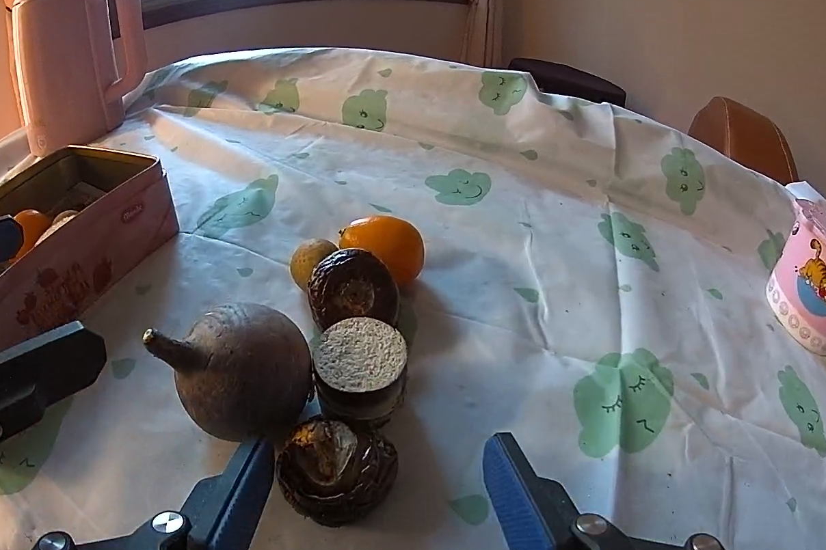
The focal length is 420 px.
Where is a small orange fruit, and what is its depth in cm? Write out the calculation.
Location: (388, 236)
Edge pixels: (354, 221), (422, 266)
Size in the image = √((422 - 354)² + (266 - 221)²) = 82 px
Real size ≈ 3.8 cm
Depth = focal length × real size / size in the image = 420 × 3.8 / 82 = 19.5 cm
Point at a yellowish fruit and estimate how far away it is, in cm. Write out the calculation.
Location: (312, 252)
Edge pixels: (293, 279), (324, 239)
Size in the image = √((324 - 293)² + (279 - 239)²) = 51 px
Real size ≈ 2.3 cm
Depth = focal length × real size / size in the image = 420 × 2.3 / 51 = 18.9 cm
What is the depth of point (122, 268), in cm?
20.2
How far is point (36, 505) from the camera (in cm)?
11.1
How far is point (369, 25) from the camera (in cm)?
142.0
